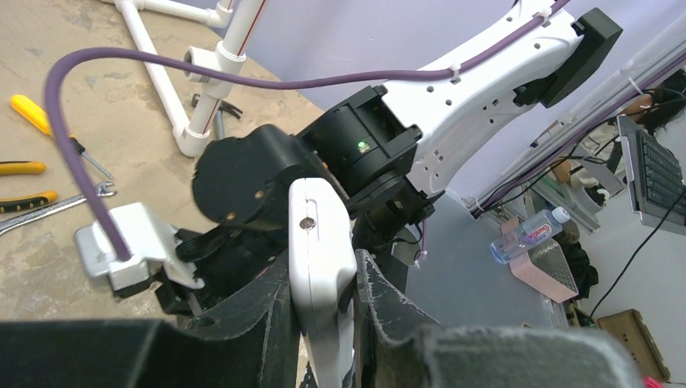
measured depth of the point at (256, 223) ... 21.3cm
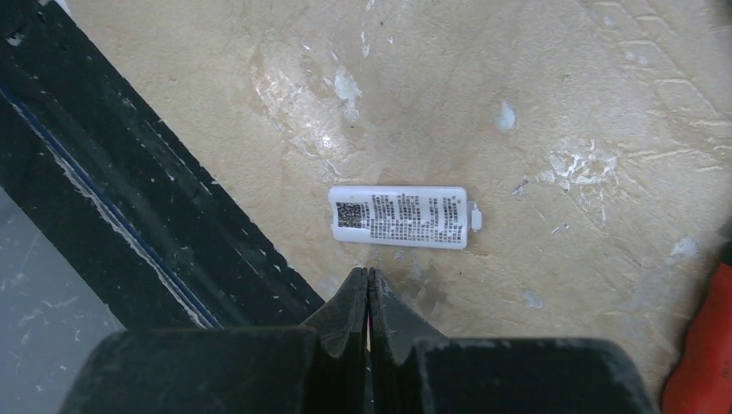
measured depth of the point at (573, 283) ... 14.0cm
